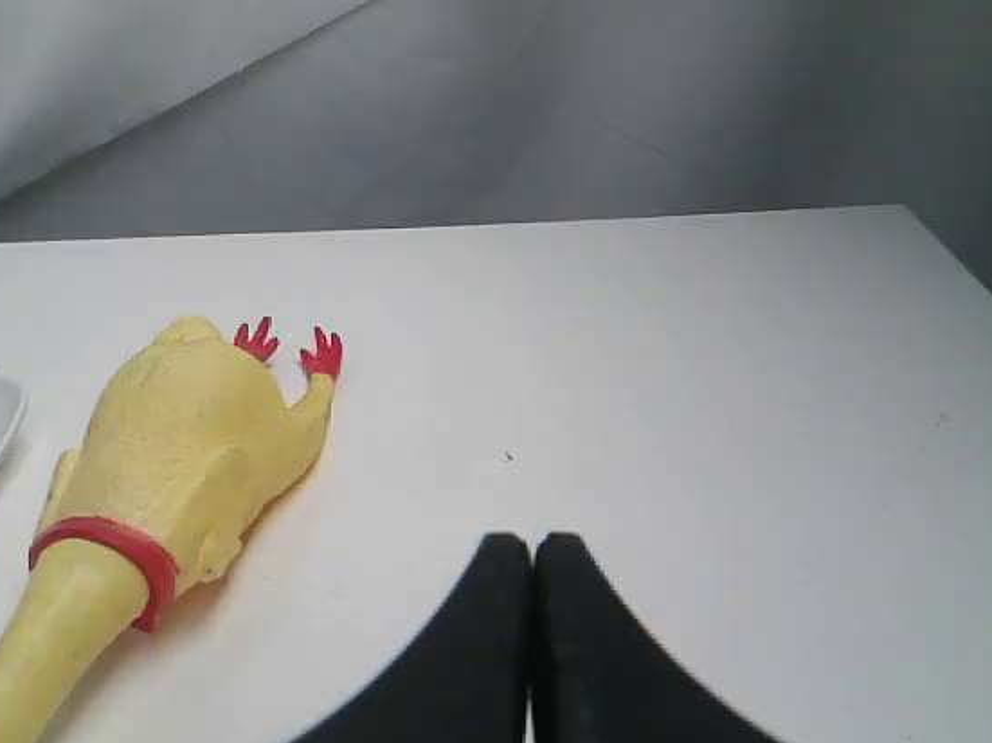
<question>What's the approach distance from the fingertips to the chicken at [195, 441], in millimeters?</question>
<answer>About 226mm.</answer>
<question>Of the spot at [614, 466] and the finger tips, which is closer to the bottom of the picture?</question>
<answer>The finger tips are nearer the bottom of the picture than the spot at [614, 466].</answer>
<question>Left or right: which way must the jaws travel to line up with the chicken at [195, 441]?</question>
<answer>My answer: left.</answer>
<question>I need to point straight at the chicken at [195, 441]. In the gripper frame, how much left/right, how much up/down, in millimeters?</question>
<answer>It's 128mm to the left and 67mm down.</answer>
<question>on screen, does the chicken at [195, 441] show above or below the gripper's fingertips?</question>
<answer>The chicken at [195, 441] appears above the gripper's fingertips in the frame.</answer>
